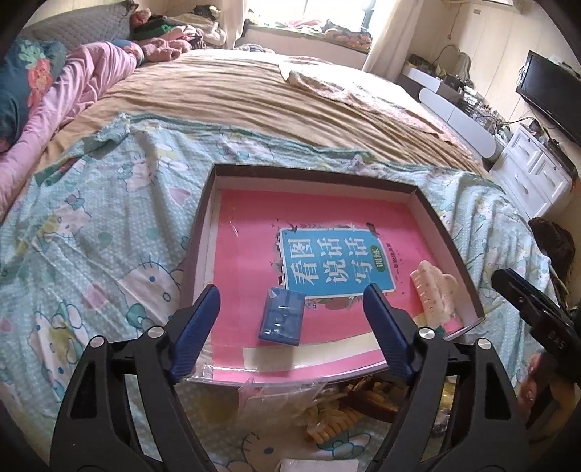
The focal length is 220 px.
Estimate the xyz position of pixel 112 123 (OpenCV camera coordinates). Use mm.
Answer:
(-367, -223, 311)

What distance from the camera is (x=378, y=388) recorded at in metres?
0.139

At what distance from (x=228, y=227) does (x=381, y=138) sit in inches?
17.25

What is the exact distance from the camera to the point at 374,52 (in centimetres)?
179.6

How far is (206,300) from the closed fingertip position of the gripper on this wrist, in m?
0.052

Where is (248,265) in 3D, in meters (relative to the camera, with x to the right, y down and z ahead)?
(-0.039, 0.032, 0.208)

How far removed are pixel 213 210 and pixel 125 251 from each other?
0.109 meters

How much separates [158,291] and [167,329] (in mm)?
122

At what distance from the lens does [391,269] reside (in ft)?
0.766

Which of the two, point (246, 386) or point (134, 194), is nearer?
point (246, 386)

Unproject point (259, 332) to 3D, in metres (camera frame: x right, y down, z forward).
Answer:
(-0.023, 0.075, 0.154)

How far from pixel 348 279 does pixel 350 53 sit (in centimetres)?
279.8

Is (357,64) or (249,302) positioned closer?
(249,302)

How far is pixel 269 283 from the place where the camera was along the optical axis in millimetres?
200

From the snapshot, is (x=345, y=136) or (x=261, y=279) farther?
(x=345, y=136)

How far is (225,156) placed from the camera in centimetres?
31.5

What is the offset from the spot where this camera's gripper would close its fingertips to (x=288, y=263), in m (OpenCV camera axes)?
(-0.001, -0.004, 0.085)

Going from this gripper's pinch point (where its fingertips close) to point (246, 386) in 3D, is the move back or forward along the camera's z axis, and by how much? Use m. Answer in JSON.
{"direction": "back", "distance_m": 0.043}

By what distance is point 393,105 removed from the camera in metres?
0.749

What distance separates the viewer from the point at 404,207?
0.317 meters

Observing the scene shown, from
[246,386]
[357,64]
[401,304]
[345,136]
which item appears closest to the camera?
[246,386]

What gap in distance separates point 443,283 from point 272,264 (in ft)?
0.625

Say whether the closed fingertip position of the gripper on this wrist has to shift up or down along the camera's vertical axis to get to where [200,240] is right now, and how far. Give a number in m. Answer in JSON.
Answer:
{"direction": "up", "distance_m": 0.026}

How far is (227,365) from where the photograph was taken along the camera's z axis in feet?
0.479

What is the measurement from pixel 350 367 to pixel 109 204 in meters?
0.330

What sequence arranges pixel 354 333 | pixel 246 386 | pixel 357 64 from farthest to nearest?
pixel 357 64 → pixel 354 333 → pixel 246 386

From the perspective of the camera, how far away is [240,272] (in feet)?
0.663
